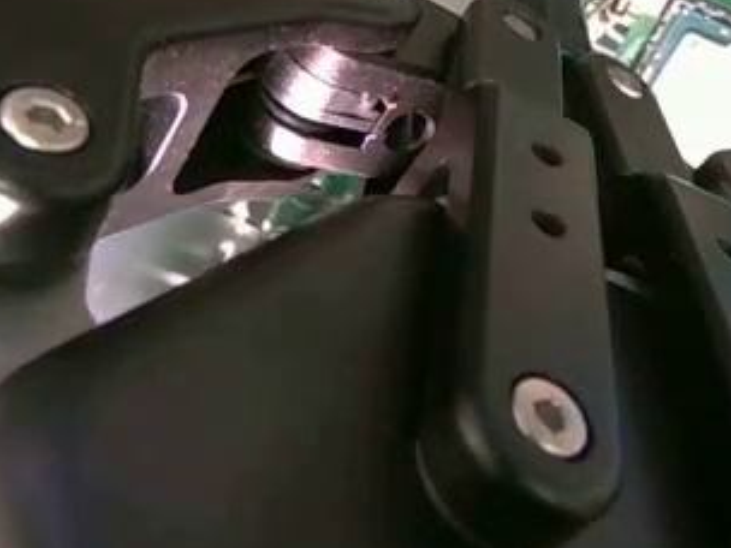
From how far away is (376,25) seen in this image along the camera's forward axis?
0.374 feet

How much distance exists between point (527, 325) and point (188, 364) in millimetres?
27

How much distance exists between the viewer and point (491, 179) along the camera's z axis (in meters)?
0.091

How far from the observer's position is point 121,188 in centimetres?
7.5

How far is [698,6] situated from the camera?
197 millimetres

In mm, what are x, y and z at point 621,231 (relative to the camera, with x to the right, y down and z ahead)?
(30, -5, 111)

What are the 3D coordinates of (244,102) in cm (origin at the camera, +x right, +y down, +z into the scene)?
(-1.6, -2.2, 12.3)

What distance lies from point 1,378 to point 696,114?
18.1 cm

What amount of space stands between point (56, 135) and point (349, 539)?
0.037 m

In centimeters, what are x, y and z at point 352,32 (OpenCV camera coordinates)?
(-0.2, -2.9, 11.3)

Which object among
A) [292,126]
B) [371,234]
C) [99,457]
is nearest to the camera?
[99,457]

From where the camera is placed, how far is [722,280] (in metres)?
0.094

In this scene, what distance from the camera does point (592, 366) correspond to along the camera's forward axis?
7.7 cm

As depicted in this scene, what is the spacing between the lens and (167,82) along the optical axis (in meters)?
0.096

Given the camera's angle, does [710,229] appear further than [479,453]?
Yes

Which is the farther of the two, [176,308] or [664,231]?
[664,231]

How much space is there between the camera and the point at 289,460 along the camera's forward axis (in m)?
0.067

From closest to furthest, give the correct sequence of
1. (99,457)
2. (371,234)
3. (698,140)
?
1. (99,457)
2. (371,234)
3. (698,140)

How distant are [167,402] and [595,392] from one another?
0.032 metres

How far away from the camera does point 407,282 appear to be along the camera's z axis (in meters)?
0.085

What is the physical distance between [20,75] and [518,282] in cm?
4.4

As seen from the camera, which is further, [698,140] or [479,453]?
[698,140]
